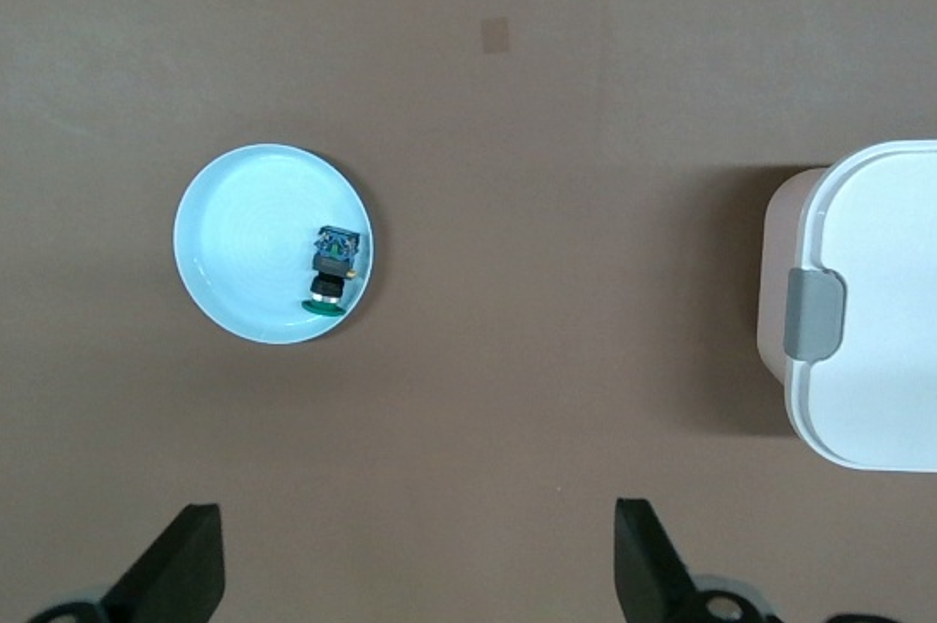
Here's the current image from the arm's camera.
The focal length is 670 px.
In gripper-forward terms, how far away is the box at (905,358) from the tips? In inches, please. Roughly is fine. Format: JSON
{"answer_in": 11}

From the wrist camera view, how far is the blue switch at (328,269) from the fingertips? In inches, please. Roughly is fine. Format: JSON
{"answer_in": 17}

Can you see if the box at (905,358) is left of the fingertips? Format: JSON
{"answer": false}

